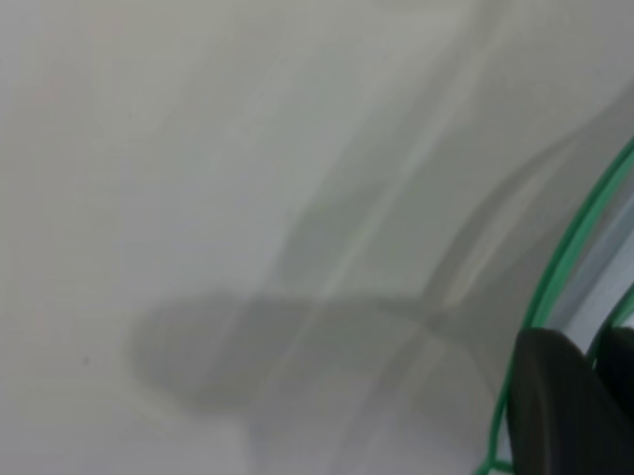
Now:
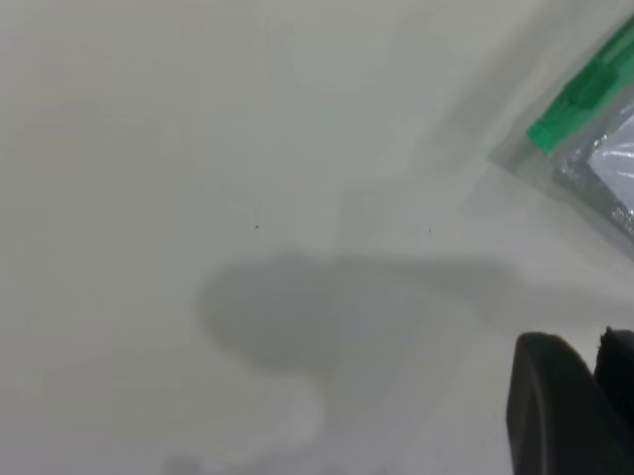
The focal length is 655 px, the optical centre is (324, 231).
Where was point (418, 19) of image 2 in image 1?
[269, 121]
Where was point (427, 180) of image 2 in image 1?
[282, 281]
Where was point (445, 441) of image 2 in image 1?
out of view
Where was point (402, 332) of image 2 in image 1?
[260, 439]
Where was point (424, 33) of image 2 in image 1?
[274, 135]
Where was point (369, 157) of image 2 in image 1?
[223, 259]
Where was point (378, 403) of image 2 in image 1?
out of view
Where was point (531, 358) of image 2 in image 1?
on the gripper
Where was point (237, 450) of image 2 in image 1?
out of view
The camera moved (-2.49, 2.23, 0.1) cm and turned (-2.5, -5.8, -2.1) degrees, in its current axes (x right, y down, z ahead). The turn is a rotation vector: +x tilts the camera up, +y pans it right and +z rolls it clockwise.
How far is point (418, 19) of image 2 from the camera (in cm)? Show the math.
In image 1: (269, 121)
Lens distortion: small
Corrected for the turn = (269, 121) rotated by (2.5, 5.8, 2.1) degrees = (340, 91)
Disparity in x = 340 - 418 = -78 px
Pixels from centre = 340 - 324 = 16 px
Depth = (focal length × move right - pixels from centre × move ahead) / disparity = (655 × (-2.49) - 16 × 0.1) / (-78) = (-1630.95 - 1.6) / (-78) = -1632.55 / (-78) = 20.9 cm
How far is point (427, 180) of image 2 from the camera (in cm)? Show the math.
In image 1: (282, 281)
Lens distortion: small
Corrected for the turn = (282, 281) rotated by (2.5, 5.8, 2.1) degrees = (347, 252)
Disparity in x = 347 - 427 = -80 px
Pixels from centre = 347 - 324 = 23 px
Depth = (focal length × move right - pixels from centre × move ahead) / disparity = (655 × (-2.49) - 23 × 0.1) / (-80) = (-1630.95 - 2.3) / (-80) = -1633.25 / (-80) = 20.4 cm
